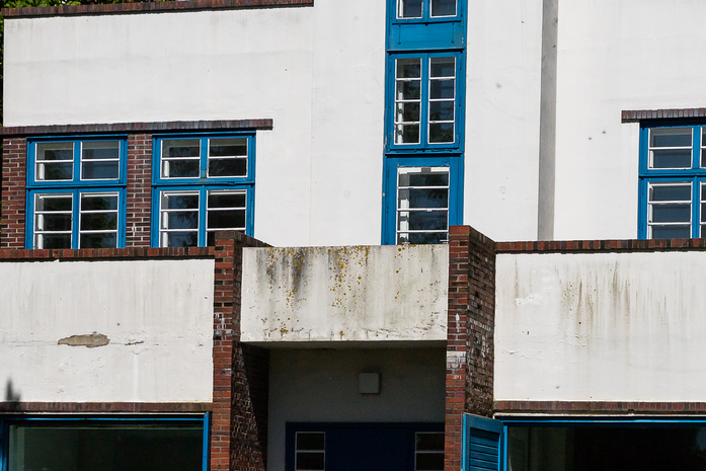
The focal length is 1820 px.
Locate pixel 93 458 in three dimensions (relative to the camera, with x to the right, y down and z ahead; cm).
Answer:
(-307, 264, 2162)

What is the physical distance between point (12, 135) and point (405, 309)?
6.80 metres

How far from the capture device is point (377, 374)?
21.2 meters

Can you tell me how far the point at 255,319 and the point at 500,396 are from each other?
289cm

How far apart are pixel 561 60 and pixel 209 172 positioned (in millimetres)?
4732

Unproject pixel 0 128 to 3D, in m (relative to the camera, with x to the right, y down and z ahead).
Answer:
(-5.30, -1.62, 27.32)

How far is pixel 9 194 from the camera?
2373 centimetres

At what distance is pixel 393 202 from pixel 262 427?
3.38m

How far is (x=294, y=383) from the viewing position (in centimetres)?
2147

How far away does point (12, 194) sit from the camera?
23.7m

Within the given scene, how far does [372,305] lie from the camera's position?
20.1m

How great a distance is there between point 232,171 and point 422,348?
3.93 meters

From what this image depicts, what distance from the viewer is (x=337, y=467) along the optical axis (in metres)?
21.3

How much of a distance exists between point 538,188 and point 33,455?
22.4 feet

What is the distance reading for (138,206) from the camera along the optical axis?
2326cm

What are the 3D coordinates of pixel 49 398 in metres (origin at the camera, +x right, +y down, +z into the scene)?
(-3.56, 1.91, 21.38)

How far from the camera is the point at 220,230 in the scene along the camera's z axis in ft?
71.5

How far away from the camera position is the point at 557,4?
2290 cm
